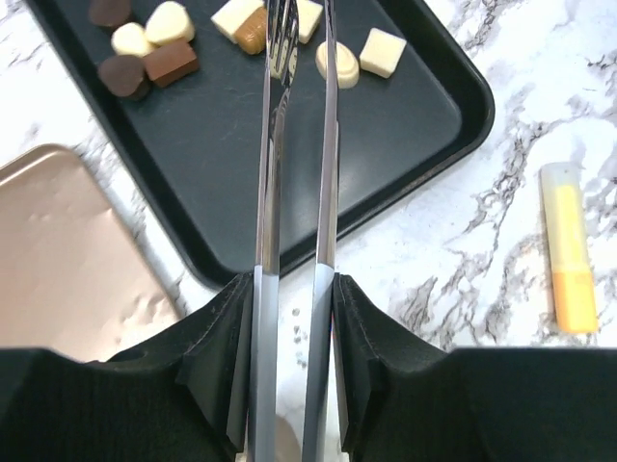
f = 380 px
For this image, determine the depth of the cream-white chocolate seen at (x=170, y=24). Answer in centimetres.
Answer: 27.6 cm
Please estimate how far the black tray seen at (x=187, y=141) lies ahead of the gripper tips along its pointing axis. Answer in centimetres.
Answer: 15.5 cm
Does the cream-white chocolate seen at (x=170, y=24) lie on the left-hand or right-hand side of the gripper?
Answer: left
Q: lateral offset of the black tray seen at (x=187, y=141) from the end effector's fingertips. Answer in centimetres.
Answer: 8.6 cm left
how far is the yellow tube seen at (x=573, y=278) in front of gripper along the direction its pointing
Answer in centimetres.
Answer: 5.7 cm
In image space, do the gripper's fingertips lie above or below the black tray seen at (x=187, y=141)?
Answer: below
